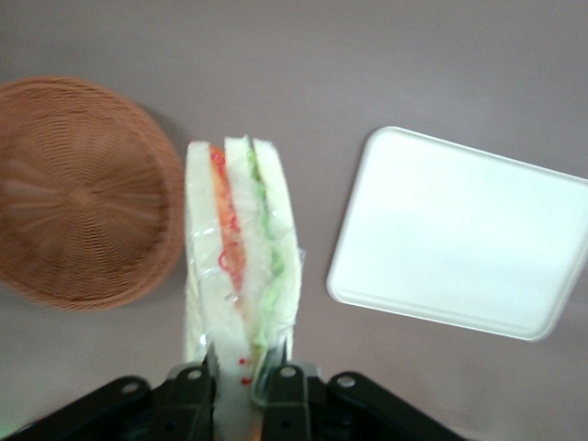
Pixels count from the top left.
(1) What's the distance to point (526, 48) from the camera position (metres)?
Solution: about 0.480 metres
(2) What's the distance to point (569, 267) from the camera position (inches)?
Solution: about 22.1 inches
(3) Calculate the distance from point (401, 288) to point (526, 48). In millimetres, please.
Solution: about 378 millimetres
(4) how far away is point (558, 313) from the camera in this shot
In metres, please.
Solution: about 0.581 metres
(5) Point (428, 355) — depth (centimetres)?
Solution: about 58.5 centimetres
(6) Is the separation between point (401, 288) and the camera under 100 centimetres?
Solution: yes
